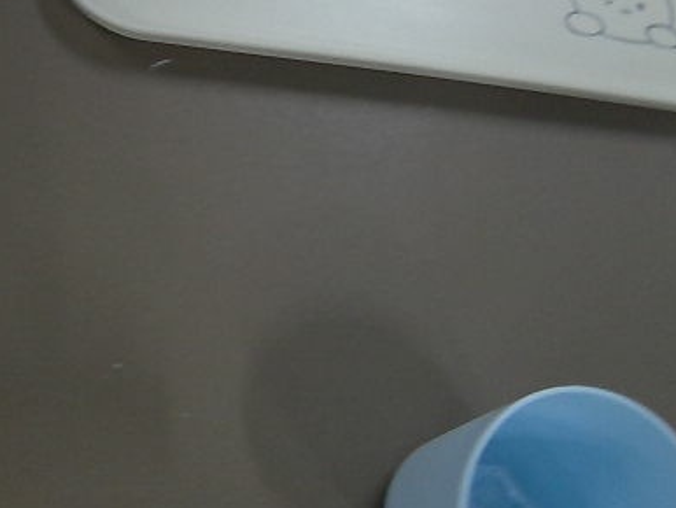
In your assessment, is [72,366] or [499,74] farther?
[499,74]

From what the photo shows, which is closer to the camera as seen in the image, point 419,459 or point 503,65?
point 419,459

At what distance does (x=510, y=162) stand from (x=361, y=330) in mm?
98

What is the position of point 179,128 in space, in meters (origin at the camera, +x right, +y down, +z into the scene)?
(-0.058, -0.046, 0.296)

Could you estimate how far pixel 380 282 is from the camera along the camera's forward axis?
0.999ft

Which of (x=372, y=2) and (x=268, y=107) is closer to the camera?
(x=268, y=107)

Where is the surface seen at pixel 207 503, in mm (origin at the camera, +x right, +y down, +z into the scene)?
(-43, 82, 265)

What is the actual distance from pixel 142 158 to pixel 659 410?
0.221 m

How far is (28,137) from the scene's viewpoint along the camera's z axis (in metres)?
0.278

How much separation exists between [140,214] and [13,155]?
0.048m

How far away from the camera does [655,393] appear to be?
1.078ft

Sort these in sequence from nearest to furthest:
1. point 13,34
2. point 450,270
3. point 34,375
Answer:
point 34,375
point 13,34
point 450,270

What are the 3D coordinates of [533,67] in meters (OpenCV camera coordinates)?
(0.083, -0.079, 0.350)

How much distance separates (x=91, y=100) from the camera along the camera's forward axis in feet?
0.945

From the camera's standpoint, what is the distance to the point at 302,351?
288mm

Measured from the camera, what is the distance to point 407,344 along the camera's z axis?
0.988ft

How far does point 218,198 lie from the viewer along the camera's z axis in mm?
293

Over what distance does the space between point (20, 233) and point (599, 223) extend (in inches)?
8.91

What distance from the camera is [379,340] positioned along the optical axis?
29.8 cm

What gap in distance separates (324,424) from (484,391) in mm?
63

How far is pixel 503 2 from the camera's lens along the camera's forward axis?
1.165 feet

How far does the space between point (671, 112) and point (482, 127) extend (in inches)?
3.74

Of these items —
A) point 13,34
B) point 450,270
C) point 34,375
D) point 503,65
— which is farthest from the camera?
point 503,65
